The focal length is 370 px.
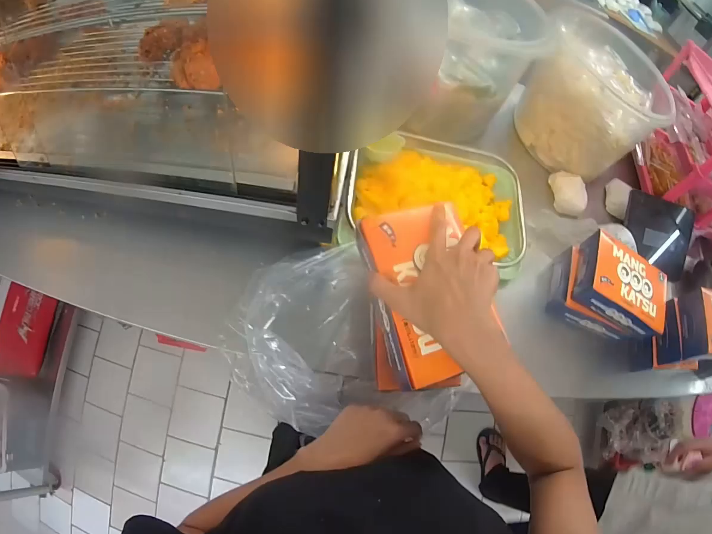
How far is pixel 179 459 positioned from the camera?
1.059 m

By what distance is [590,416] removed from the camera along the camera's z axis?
3.650 feet

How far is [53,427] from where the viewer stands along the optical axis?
92.1 centimetres

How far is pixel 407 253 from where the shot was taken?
0.368 m

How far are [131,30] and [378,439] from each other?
2.623 feet

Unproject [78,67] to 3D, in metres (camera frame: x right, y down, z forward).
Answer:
(-0.517, -0.372, 0.468)

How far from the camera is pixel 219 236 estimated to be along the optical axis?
1.987 feet

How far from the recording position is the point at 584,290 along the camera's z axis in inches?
18.80

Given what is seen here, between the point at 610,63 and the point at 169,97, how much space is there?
2.607 feet

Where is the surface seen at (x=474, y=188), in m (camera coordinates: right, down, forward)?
(0.194, -0.127, 0.573)

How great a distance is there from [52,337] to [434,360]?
4.296 feet

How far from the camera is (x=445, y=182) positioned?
56.2 centimetres

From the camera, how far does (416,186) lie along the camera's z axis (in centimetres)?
56.2

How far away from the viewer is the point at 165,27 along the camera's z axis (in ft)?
1.401

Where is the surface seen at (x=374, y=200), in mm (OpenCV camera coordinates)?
(29, -101, 556)
